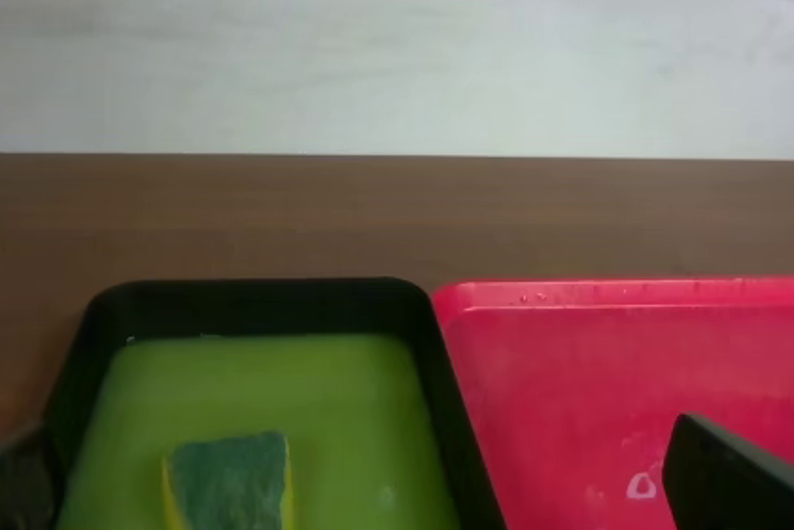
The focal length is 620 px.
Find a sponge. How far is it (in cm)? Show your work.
Pixel: (229, 506)
Opposite edges: (165, 516), (291, 501)
Span in the image = sqrt((291 - 165)^2 + (516 - 501)^2) = 127 px
Real span: about 5.0 cm
Distance = focal length * real span / span in the image = 620 * 5.0 / 127 = 24.4 cm
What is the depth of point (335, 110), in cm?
61.2
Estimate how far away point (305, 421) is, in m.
0.31
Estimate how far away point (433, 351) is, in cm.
33.1
